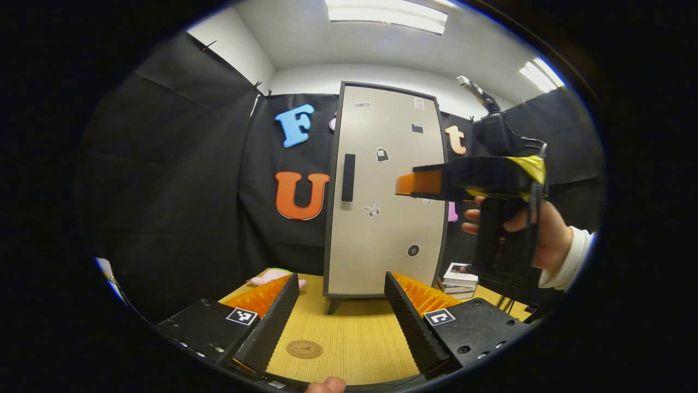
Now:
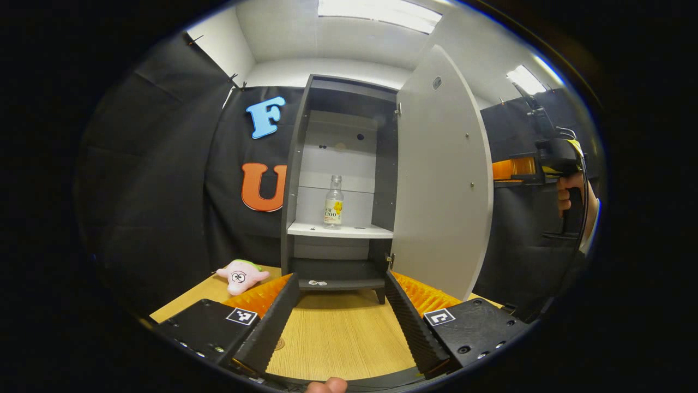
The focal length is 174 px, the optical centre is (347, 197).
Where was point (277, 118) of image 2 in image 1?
[307, 126]
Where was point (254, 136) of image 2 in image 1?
[285, 145]
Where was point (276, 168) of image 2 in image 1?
[310, 176]
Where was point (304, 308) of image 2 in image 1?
[342, 315]
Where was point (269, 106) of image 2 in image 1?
[298, 113]
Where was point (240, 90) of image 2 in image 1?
[266, 98]
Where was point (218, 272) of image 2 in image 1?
[252, 280]
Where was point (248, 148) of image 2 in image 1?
[280, 157]
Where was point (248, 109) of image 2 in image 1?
[277, 117]
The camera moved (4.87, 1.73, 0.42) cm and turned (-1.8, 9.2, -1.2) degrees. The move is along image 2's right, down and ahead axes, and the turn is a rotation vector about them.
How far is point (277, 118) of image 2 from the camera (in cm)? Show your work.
In image 1: (307, 126)
Lens distortion: too large to triangulate
Depth ~ 92.0 cm
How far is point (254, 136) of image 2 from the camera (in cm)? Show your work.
In image 1: (285, 145)
Lens distortion: too large to triangulate
Depth ~ 88.2 cm
